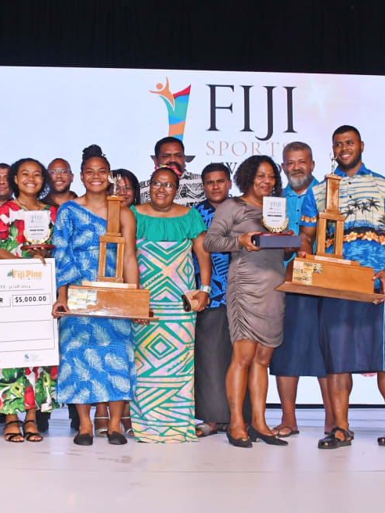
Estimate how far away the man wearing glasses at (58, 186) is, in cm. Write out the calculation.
Opposite edges: (62, 158), (58, 208)
Physical size ≈ 35.8 cm
Apparent size = sqrt((62 - 58)^2 + (208 - 158)^2) = 50 px
Focal length ≈ 670 px
Distance from the camera = focal length * physical size / apparent size = 670 * 35.8 / 50 = 479.7 cm
